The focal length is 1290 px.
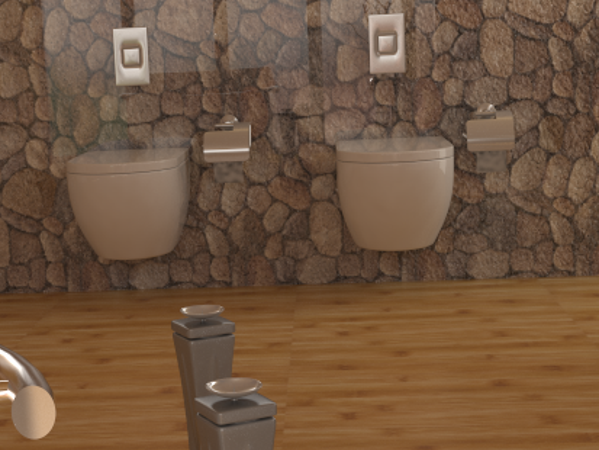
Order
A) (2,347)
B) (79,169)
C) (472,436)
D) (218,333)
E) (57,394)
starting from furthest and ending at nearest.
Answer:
(79,169) > (57,394) > (472,436) > (218,333) > (2,347)

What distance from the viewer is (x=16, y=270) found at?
4.58 meters

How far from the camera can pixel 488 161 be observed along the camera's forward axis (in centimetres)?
436

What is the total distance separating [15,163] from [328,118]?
1122 mm

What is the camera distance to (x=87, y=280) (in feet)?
15.0

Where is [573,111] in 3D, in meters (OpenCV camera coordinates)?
(0.92, -0.38, 4.47)

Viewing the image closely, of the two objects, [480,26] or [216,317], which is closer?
[216,317]

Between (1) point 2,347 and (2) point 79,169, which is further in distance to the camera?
(2) point 79,169

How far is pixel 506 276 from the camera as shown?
4.56 metres

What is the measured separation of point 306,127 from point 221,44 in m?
0.41

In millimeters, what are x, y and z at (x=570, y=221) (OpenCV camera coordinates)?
(927, -11, 4527)

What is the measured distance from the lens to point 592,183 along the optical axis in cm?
451

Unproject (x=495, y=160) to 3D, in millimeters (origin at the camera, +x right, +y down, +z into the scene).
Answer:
(647, -214, 4361)

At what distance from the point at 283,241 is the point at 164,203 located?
0.59 m

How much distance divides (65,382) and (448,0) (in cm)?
193

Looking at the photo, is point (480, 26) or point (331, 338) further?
point (480, 26)

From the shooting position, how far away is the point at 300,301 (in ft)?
14.2

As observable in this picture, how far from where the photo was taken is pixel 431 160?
4.03 m

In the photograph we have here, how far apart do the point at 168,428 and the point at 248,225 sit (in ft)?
5.46

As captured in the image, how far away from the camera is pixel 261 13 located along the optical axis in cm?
444

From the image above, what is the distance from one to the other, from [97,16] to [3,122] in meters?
0.51

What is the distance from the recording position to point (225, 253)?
4.56 metres

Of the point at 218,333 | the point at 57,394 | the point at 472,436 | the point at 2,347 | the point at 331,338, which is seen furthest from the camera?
the point at 331,338
